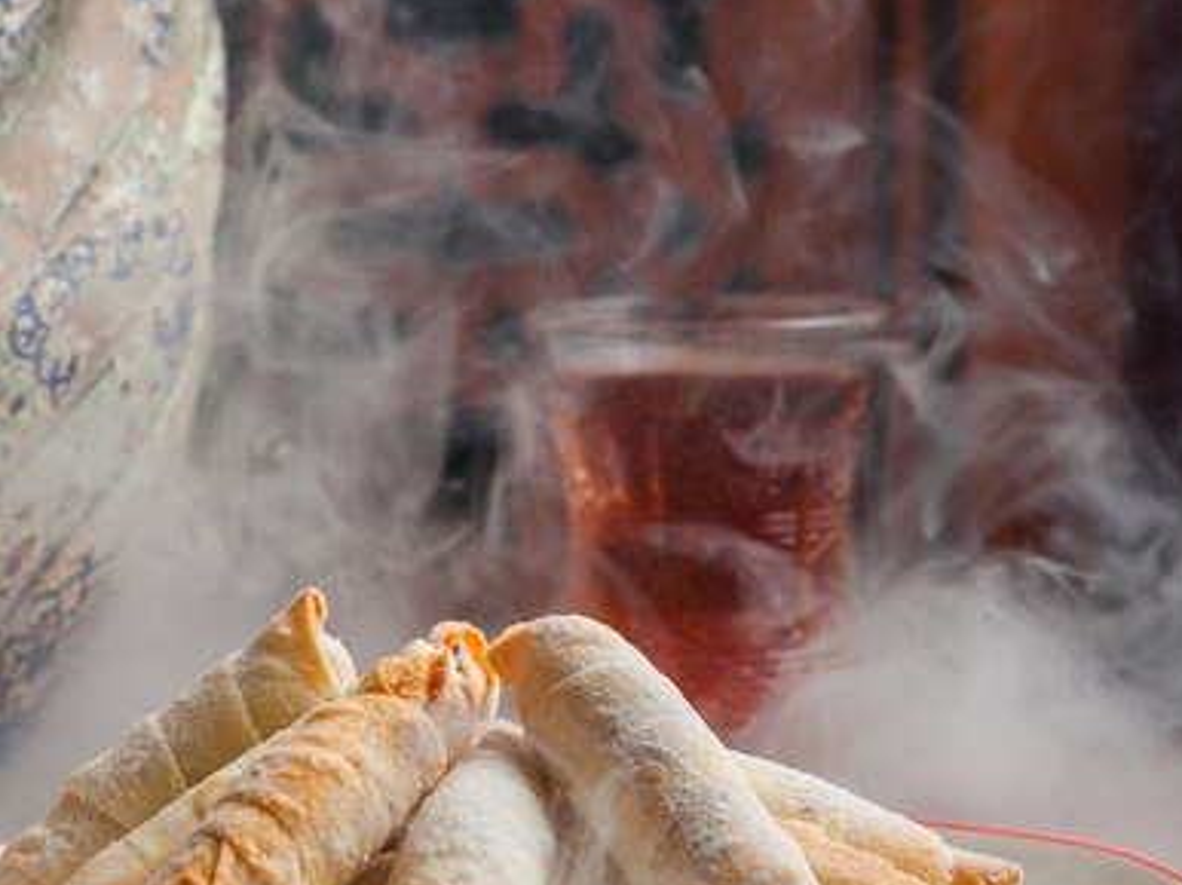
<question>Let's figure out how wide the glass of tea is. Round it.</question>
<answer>approximately 6cm</answer>
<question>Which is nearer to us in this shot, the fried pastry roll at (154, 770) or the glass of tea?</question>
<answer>the fried pastry roll</answer>
